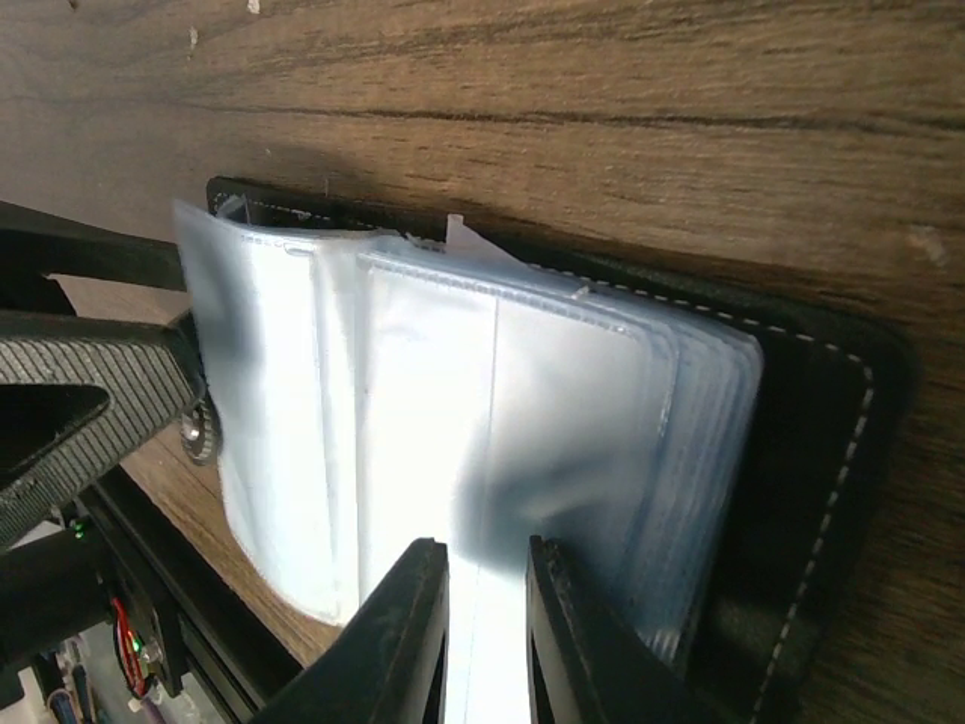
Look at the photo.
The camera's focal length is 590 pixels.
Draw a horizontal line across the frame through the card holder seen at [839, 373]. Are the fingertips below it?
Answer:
yes
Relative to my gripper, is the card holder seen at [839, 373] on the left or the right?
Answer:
right
